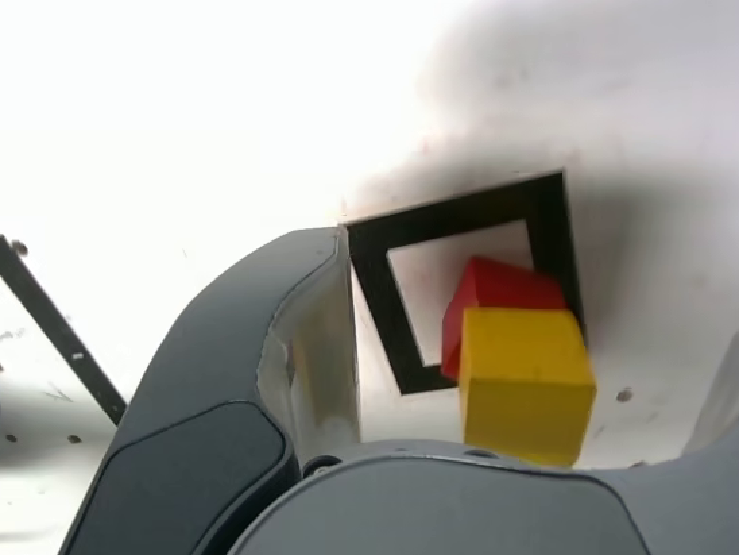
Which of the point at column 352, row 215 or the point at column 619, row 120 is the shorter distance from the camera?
Should be the point at column 619, row 120.

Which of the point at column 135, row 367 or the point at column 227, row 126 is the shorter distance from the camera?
Should be the point at column 227, row 126.

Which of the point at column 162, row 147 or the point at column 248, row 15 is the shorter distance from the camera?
Should be the point at column 248, row 15.

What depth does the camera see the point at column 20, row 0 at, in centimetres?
Looks like 20 cm.

